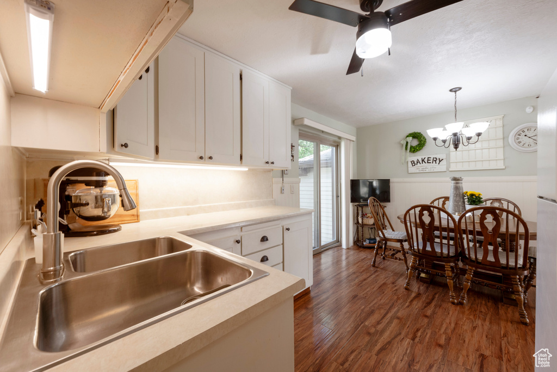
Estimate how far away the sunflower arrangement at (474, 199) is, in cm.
284.4
